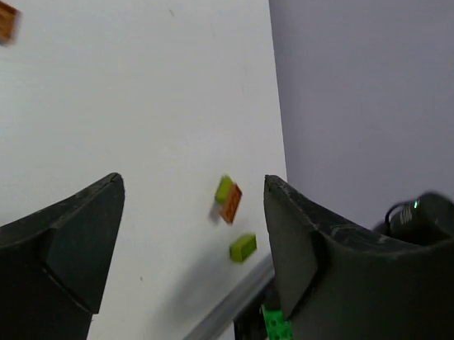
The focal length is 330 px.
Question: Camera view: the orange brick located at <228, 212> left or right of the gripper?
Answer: right

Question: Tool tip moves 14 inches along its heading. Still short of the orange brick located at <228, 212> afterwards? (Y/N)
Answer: N

